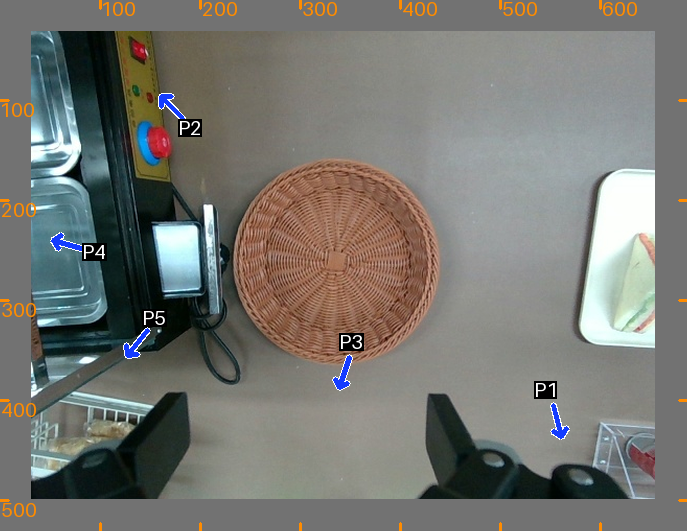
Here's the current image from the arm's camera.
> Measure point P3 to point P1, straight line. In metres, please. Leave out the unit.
0.369
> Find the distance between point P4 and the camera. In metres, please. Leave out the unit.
0.536
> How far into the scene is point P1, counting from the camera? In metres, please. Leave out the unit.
0.654
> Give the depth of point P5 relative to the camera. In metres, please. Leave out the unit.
0.460
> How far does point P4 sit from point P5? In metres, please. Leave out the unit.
0.210
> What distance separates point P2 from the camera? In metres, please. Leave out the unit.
0.603
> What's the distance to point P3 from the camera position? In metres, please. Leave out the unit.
0.660
